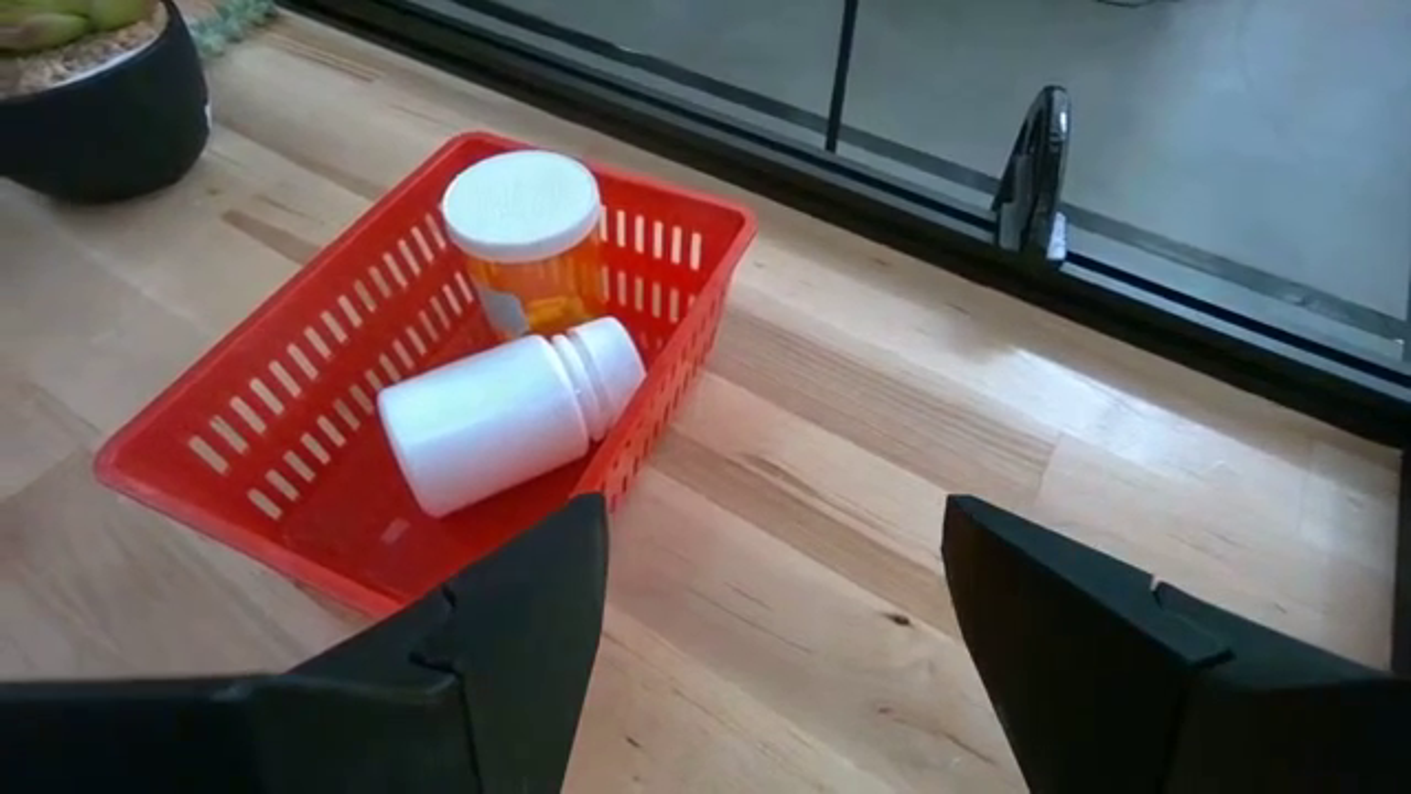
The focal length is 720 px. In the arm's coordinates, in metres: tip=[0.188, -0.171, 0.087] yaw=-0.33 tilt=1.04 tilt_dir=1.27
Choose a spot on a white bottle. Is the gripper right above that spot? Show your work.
White bottle: at (501, 415)
Where the gripper would land: (774, 708)
Gap right in the image: about -0.074 m
Gap up in the image: about 0.065 m
Image right, in the arm's axes = (cos(yaw), sin(yaw)) = (cos(-0.33), sin(-0.33)) = (0.946, -0.324)
Image up, in the arm's axes = (-sin(yaw), cos(yaw)) = (0.324, 0.946)
Move = gap right * image right + gap up * image up = -0.074 * (0.946, -0.324) + 0.065 * (0.324, 0.946) = (-0.049, 0.085) m
Target = tip + move = (0.188, -0.171) + (-0.049, 0.085) = (0.139, -0.086) m
Distance to move = sqrt((-0.049)^2 + 0.085^2) = 0.098 m
Lined up (within 0.02 m)? 0.098 >= 0.02, so no
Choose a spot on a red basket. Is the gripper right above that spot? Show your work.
Red basket: at (252, 453)
Where the gripper would land: (774, 708)
Gap right in the image: about -0.144 m
Gap up in the image: about 0.056 m
Image right, in the arm's axes = (cos(yaw), sin(yaw)) = (cos(-0.33), sin(-0.33)) = (0.946, -0.324)
Image up, in the arm's axes = (-sin(yaw), cos(yaw)) = (0.324, 0.946)
Move = gap right * image right + gap up * image up = -0.144 * (0.946, -0.324) + 0.056 * (0.324, 0.946) = (-0.118, 0.100) m
Target = tip + move = (0.188, -0.171) + (-0.118, 0.100) = (0.070, -0.071) m
Distance to move = sqrt((-0.118)^2 + 0.100^2) = 0.155 m
Lined up (within 0.02 m)? 0.155 >= 0.02, so no
